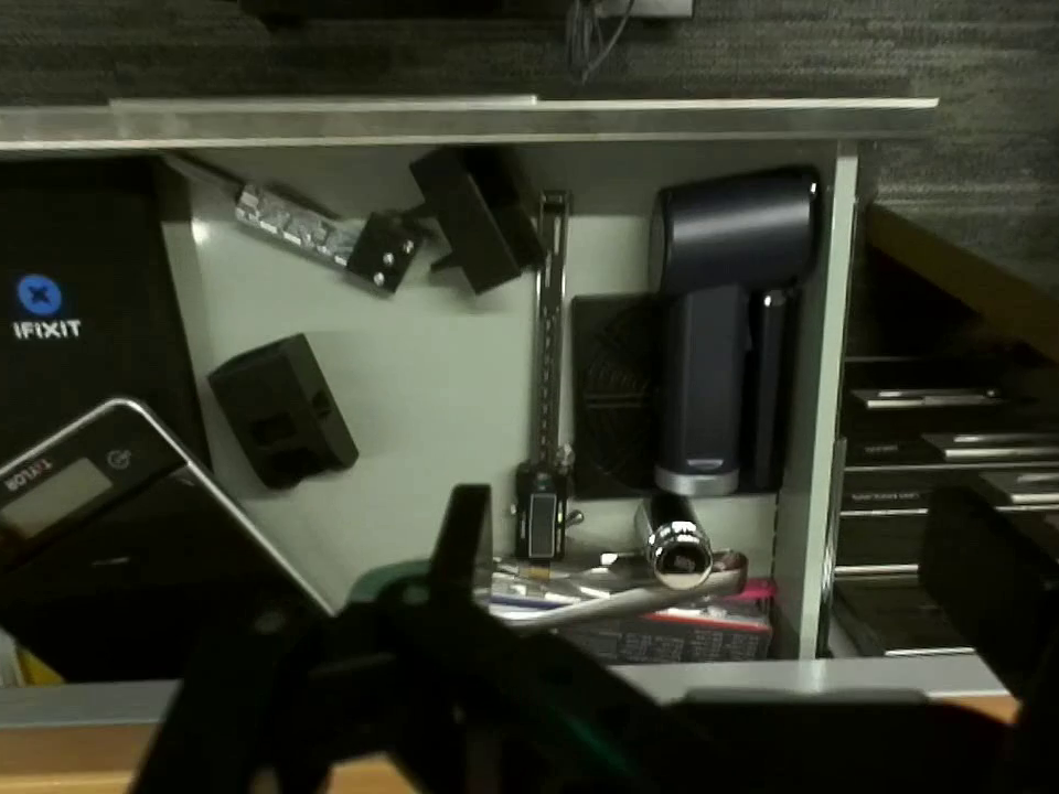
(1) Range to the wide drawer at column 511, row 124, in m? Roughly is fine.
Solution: Around 0.37 m.
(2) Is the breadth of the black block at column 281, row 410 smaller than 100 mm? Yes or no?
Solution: yes
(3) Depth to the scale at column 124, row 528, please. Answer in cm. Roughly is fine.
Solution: Close to 45 cm.
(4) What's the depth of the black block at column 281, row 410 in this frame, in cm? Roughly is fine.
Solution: Depth: 43 cm.
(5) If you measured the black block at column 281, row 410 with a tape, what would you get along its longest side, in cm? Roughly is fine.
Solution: Around 8 cm, longest side.
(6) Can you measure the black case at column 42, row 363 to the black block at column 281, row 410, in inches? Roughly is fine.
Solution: It comes to 5 in.
